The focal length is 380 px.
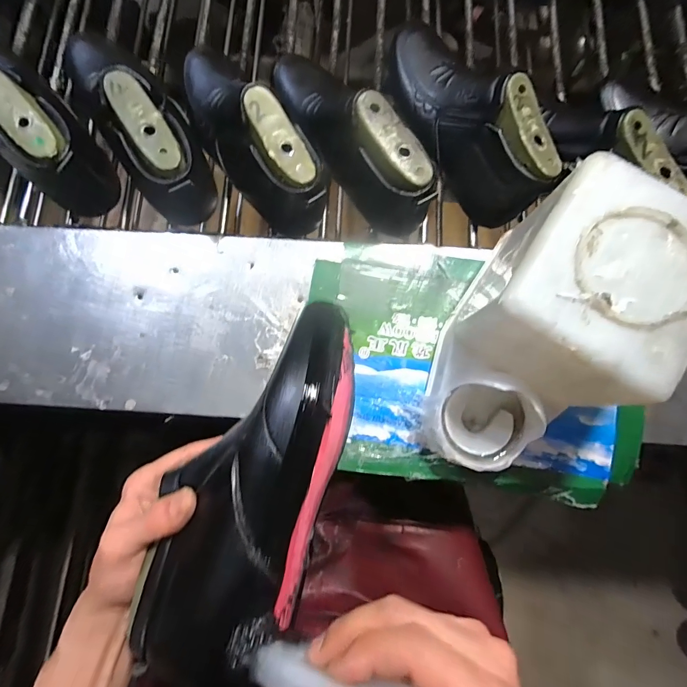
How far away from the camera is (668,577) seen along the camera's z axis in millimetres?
1116

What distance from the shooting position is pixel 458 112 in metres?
0.442

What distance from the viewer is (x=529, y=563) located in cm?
119.4

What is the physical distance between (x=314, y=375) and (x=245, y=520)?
0.101m

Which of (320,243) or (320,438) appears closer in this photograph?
(320,438)

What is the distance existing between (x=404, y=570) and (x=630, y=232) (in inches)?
17.32

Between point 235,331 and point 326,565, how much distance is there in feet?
1.035

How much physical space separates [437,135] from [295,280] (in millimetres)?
252

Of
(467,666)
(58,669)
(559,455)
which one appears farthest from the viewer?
(559,455)

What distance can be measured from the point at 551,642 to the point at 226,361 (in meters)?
1.313

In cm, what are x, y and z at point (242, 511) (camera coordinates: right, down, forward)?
(-6.4, 10.7, 24.2)

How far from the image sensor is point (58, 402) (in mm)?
430

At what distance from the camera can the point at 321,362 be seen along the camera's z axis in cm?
27.5

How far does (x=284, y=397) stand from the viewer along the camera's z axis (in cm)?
26.1

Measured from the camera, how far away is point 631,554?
3.819ft

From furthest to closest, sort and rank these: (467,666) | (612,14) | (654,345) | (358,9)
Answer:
(358,9)
(612,14)
(654,345)
(467,666)

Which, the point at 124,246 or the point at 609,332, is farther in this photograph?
the point at 124,246

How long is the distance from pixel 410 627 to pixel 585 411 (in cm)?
33.6

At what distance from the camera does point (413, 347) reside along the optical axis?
1.391ft

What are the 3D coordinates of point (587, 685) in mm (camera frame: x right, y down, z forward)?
(674, 945, 1053)

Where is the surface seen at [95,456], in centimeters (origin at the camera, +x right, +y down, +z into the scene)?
(-47.2, 21.4, 72.5)

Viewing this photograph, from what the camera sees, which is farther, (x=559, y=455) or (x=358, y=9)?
(x=358, y=9)

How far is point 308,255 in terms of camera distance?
1.454 ft
